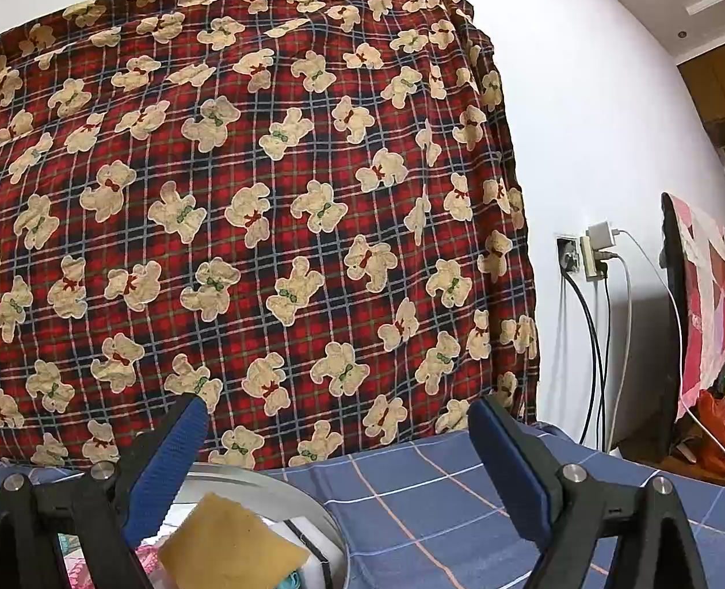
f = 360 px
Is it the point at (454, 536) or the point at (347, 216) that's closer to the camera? The point at (454, 536).
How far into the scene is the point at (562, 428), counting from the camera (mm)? 603 mm.
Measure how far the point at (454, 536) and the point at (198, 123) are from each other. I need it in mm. 526 mm.
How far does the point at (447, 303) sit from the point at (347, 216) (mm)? 190 mm.
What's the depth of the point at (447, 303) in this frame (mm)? 505 mm.
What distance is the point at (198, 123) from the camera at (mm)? 370 mm.
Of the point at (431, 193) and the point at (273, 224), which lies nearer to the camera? The point at (273, 224).
